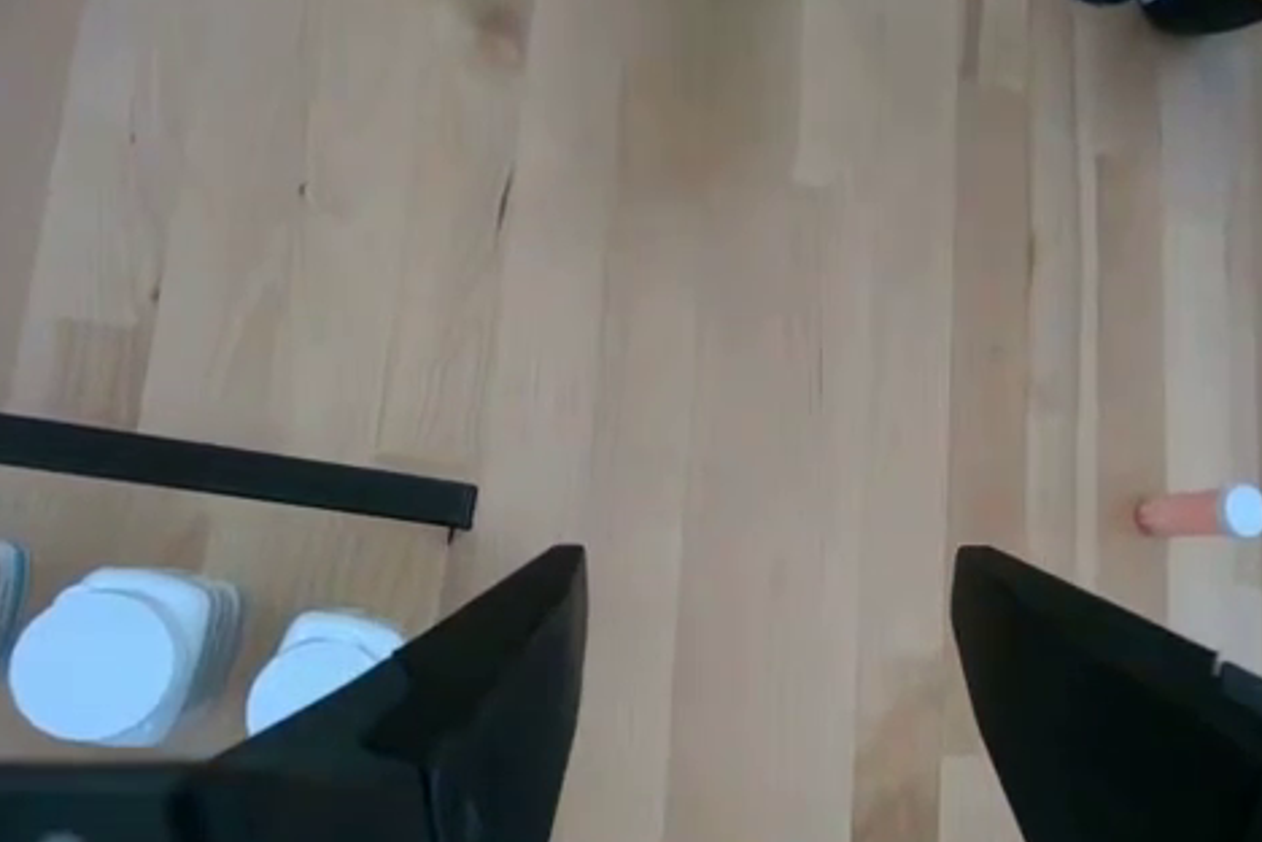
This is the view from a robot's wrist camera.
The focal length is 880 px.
If the robot picked up the white-capped bottle @ (122, 657), which way would it have to carry it in the image to reach the pink bottle @ (1225, 511), down or up? Answer: Up
depth relative to the camera, the white medicine bottle @ (338, 640) vs the pink bottle @ (1225, 511): farther or closer? Answer: Closer
Which way, up or down in the image, would the pink bottle @ (1225, 511) have to slide to end up at the white medicine bottle @ (338, 640)? Answer: Down
In terms of width, is the white-capped bottle @ (122, 657) smaller than 3 cm? Answer: No
With respect to the camera, is the pink bottle @ (1225, 511) moved farther or closer when it's brought to the white-capped bottle @ (122, 657)? Answer: Closer
The pink bottle @ (1225, 511): which way does the white-capped bottle @ (122, 657) have to move to get there, right or left? Answer: Right
Across the image, toward the pink bottle @ (1225, 511), which way does the white medicine bottle @ (338, 640) need to go? Left or right? Answer: Right
